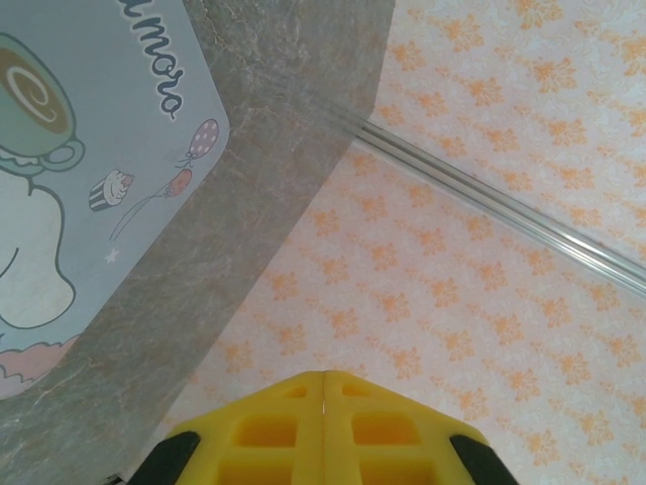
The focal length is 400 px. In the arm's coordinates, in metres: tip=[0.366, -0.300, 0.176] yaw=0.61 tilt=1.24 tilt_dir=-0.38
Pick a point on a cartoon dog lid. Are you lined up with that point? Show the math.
Cartoon dog lid: pixel (91, 151)
Where the gripper would land if lowered straight down: (46, 209)
Error right in the image ≈ 0.019 m
Error up in the image ≈ 0.001 m
Image right, in the arm's axes = (cos(yaw), sin(yaw)) = (cos(0.61), sin(0.61)) = (0.820, 0.573)
Image up, in the arm's axes = (-sin(yaw), cos(yaw)) = (-0.573, 0.820)
Move = error right × image right + error up × image up = 0.019 × (0.820, 0.573) + 0.001 × (-0.573, 0.820) = (0.015, 0.012) m
Goal = tip + move = (0.366, -0.300) + (0.015, 0.012) = (0.381, -0.288) m
Length of the move = √(0.015² + 0.012²) = 0.019 m
Lined up (within 0.02 m)? 0.019 < 0.02, so yes
